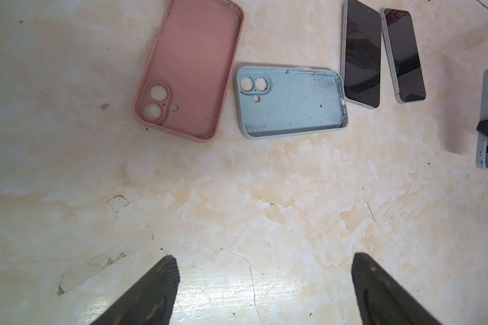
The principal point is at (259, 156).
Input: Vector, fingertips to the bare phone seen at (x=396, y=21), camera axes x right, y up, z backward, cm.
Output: 22.1, 25.0, -25.4
